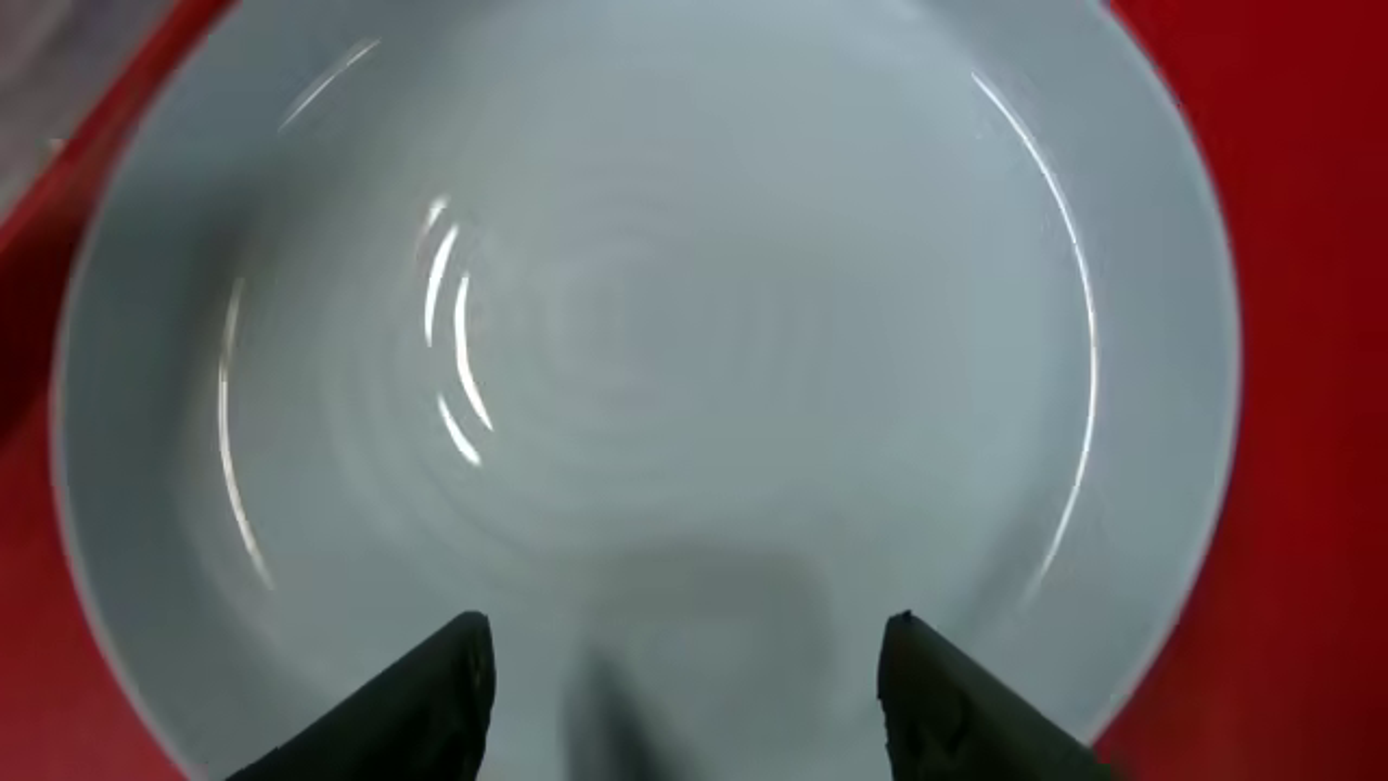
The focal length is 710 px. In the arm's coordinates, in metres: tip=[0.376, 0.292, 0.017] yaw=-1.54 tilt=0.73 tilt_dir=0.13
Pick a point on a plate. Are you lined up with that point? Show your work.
Plate: at (662, 328)
Spot straight below the gripper: (698, 638)
Offset right in the image ≈ -0.007 m
Offset up in the image ≈ 0.056 m
Image right, in the arm's axes = (cos(yaw), sin(yaw)) = (cos(-1.54), sin(-1.54)) = (0.031, -1.000)
Image up, in the arm's axes = (-sin(yaw), cos(yaw)) = (1.000, 0.031)
Move = offset right · image right + offset up · image up = -0.007 · (0.031, -1.000) + 0.056 · (1.000, 0.031) = (0.056, 0.009) m
New position = tip + move = (0.376, 0.292) + (0.056, 0.009) = (0.432, 0.301) m
Distance to move = √(0.056² + 0.009²) = 0.057 m
Lined up (within 0.02 m)? 0.057 ≥ 0.02, so no
